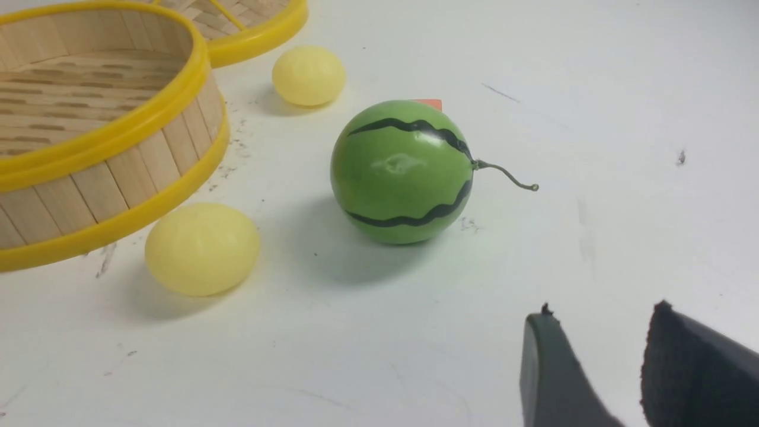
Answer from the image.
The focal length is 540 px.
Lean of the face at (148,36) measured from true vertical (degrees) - 5 deg
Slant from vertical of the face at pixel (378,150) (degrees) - 51 deg
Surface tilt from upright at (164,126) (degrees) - 3 deg
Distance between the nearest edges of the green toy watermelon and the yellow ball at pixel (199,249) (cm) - 4.3 cm
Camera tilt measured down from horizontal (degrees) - 42 deg
